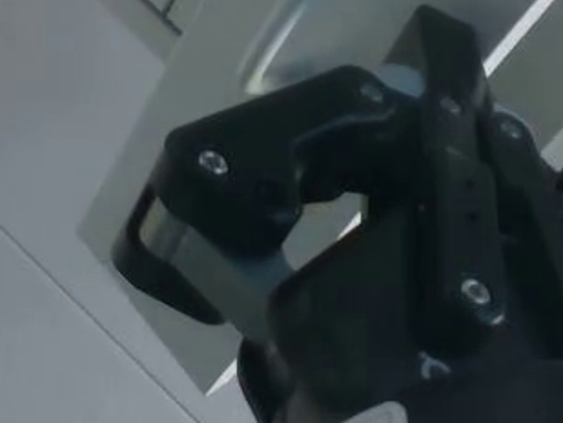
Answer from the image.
By my estimate, the point at (40,378) is 1.17 meters from the camera.
The point at (70,154) appears at a camera distance of 1.24 meters.
From the lens, the point at (106,75) is about 1.26 meters away.
The camera's distance to the point at (112,99) comes out to 1.25 meters.
